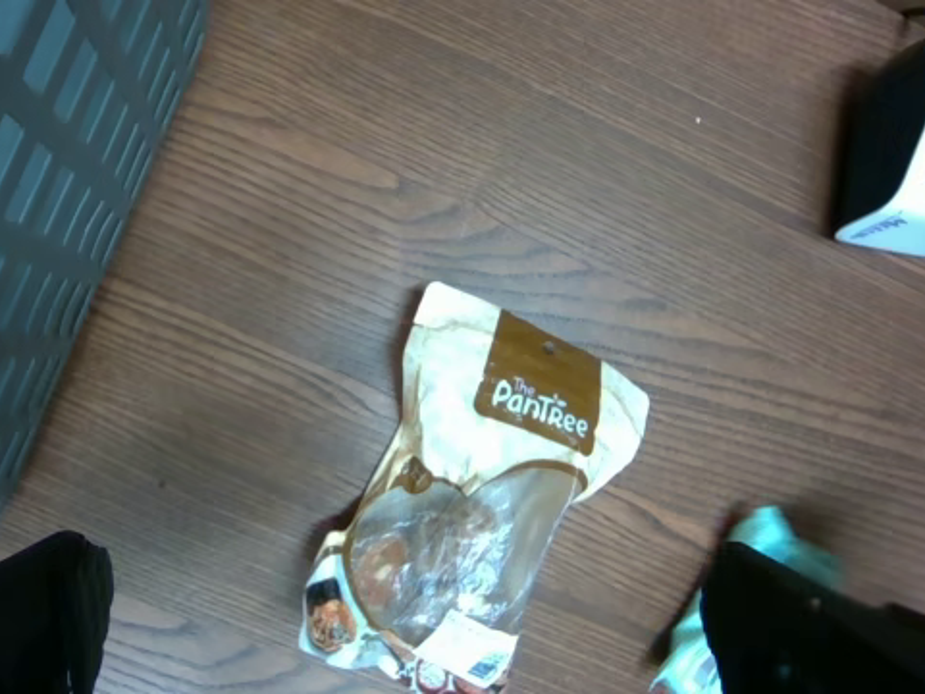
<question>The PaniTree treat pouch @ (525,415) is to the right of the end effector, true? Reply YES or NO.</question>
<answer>YES</answer>
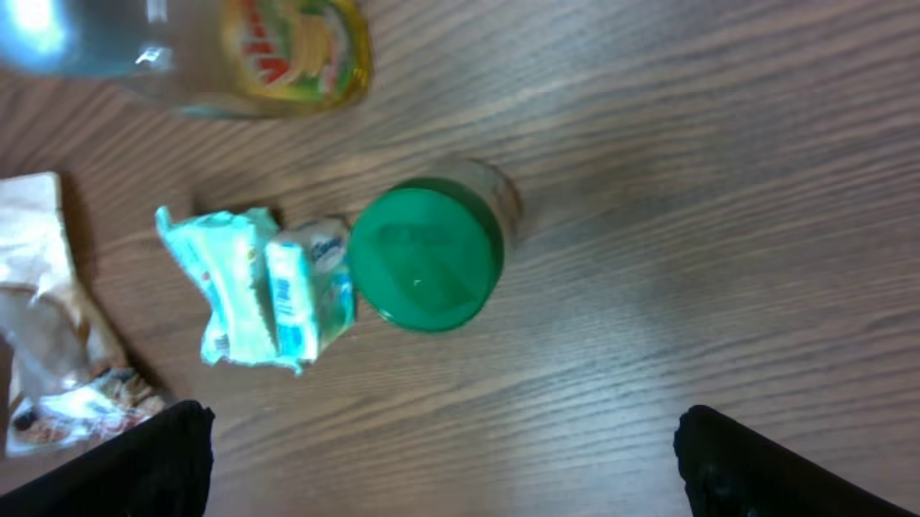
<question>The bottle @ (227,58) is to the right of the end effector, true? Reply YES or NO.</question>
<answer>NO</answer>
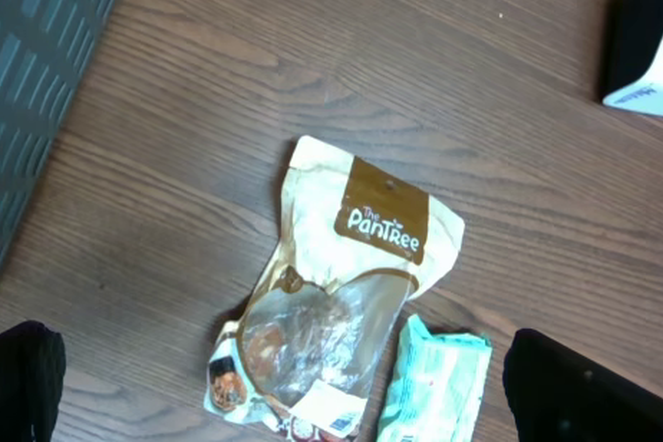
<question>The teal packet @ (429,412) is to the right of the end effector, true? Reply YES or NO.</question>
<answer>YES</answer>
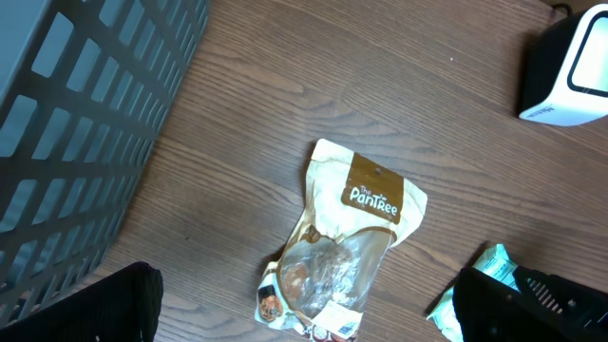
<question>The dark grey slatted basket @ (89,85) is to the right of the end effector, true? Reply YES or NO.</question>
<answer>NO</answer>
